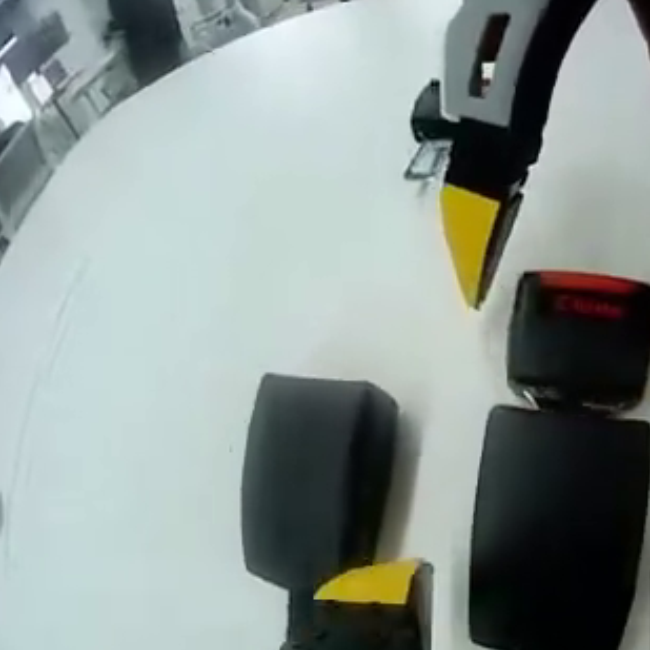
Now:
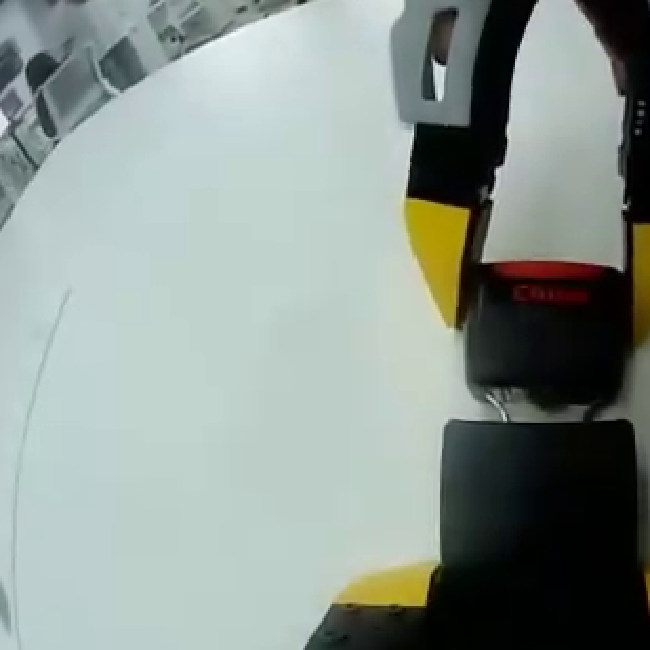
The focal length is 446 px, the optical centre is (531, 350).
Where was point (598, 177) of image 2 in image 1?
hidden
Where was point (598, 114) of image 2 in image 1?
hidden
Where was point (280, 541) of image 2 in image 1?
[183, 431]
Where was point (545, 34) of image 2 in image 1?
hidden
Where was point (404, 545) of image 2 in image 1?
hidden
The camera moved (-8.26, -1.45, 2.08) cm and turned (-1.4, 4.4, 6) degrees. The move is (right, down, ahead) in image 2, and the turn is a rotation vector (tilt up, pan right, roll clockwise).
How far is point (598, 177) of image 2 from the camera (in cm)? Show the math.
Same point in image 1: hidden, so can't triangulate
Estimated depth: about 19.0 cm
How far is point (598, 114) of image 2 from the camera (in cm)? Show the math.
Same point in image 1: hidden, so can't triangulate
Estimated depth: about 21.2 cm
